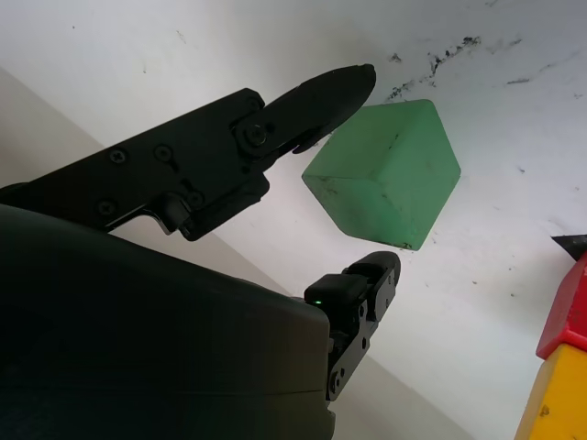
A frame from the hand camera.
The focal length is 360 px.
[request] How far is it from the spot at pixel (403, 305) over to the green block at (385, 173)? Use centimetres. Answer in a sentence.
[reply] The distance from the spot at pixel (403, 305) to the green block at (385, 173) is 29.3 cm.
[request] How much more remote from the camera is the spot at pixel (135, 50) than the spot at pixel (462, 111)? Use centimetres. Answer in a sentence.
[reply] Relative to the camera, the spot at pixel (135, 50) is deeper than the spot at pixel (462, 111) by 13.5 cm.
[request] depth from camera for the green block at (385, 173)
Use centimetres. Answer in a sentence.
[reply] The distance between the camera and the green block at (385, 173) comes out to 14.1 cm.
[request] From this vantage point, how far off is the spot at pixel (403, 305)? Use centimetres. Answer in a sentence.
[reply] Along the camera's viewing axis, the spot at pixel (403, 305) is 39.9 cm out.
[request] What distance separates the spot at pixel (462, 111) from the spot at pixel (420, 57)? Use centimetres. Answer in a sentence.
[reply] The actual distance between the spot at pixel (462, 111) and the spot at pixel (420, 57) is close to 2.9 cm.
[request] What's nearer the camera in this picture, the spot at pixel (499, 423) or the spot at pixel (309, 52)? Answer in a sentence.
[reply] The nearer to the camera, of the spot at pixel (499, 423) and the spot at pixel (309, 52), is the spot at pixel (309, 52).
